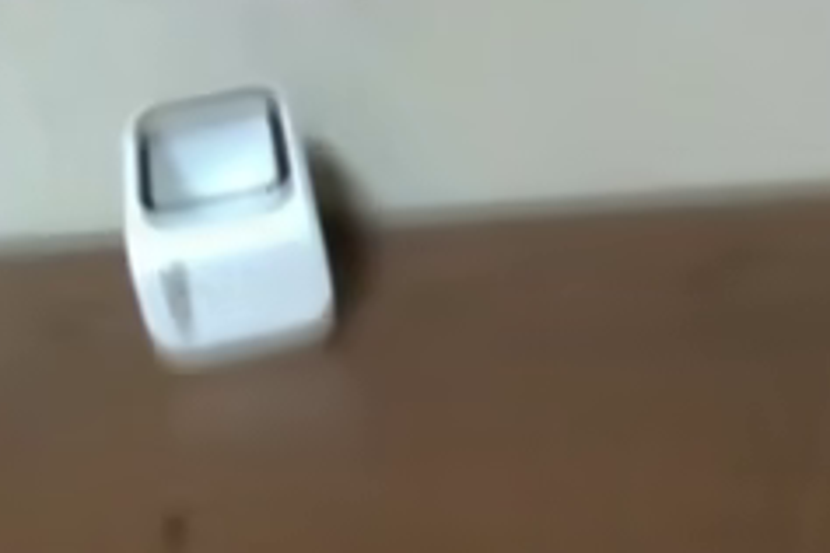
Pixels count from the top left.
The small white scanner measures nine centimetres across.
